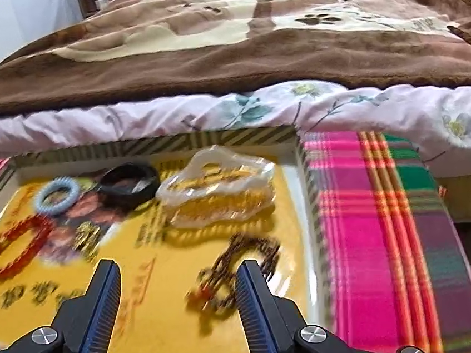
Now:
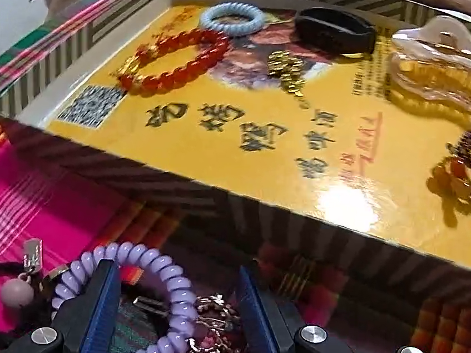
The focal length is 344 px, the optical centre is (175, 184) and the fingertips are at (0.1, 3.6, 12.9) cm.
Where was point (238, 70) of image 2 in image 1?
[56, 249]
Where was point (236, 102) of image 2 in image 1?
[54, 277]
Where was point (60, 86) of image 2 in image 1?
out of view
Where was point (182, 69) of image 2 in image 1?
[19, 258]
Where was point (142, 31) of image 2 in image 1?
[0, 216]
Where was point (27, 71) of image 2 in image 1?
out of view
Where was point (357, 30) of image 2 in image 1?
[144, 182]
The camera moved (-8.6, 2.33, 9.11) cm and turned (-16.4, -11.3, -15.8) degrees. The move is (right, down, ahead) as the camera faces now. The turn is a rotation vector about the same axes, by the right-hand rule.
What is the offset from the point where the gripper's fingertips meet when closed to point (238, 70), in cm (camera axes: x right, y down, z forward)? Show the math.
In image 1: (56, 249)
Lens distortion: too large to triangulate
Depth by eye: about 20.7 cm
Right of the camera: about 4.0 cm
Down from the camera: about -7.2 cm
From the fingertips = (right, down, depth) - fingertips = (4.0, -7.2, 20.7) - (0.1, 3.6, 12.9) = (3.9, -10.8, 7.8) cm
Between the fingers? no
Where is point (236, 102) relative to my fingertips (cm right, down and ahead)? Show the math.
In image 1: (54, 277)
Lens distortion: too large to triangulate
Depth by eye: about 18.8 cm
Right of the camera: about 3.5 cm
Down from the camera: about -4.7 cm
From the fingertips = (right, down, depth) - fingertips = (3.5, -4.7, 18.8) - (0.1, 3.6, 12.9) = (3.4, -8.3, 5.9) cm
Between the fingers? no
